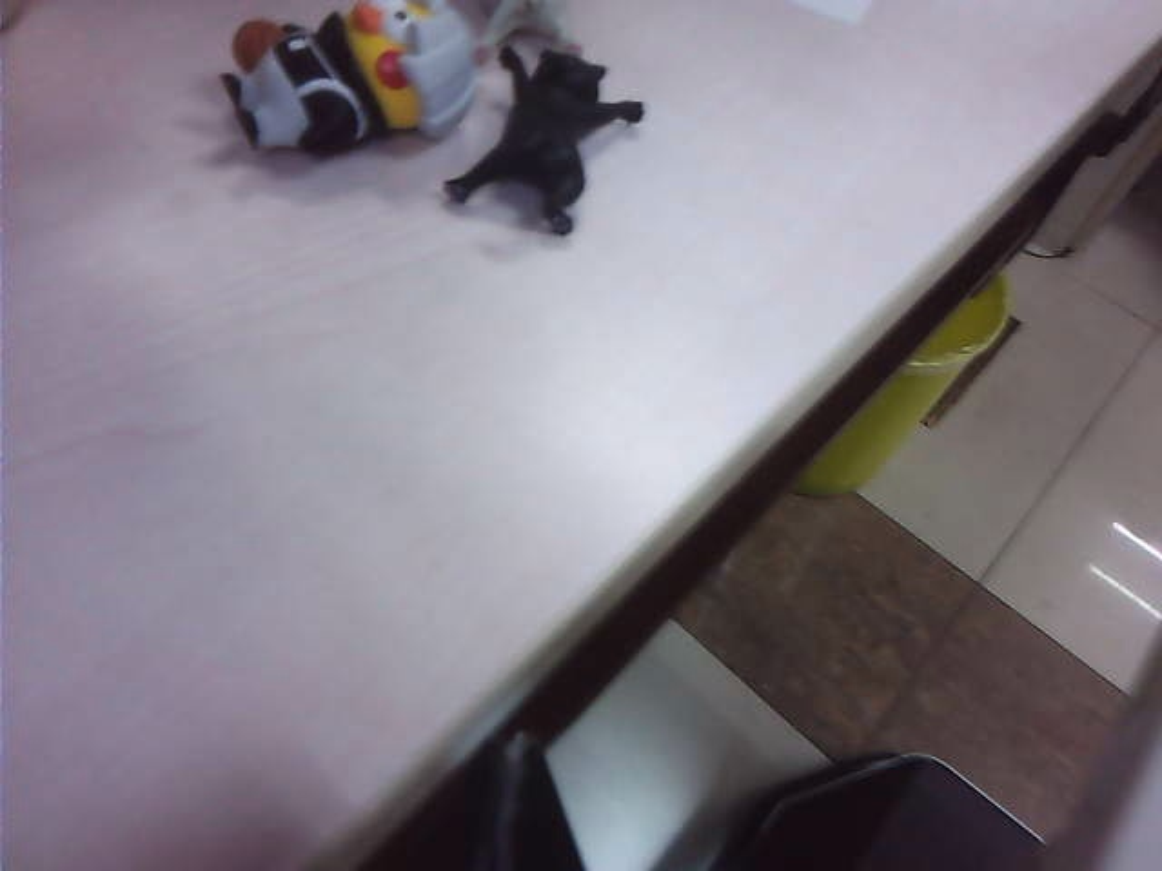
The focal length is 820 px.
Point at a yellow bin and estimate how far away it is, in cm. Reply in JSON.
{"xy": [885, 421], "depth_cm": 88.4}
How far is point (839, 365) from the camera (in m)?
0.20
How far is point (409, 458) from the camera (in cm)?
17.2
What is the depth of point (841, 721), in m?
0.89
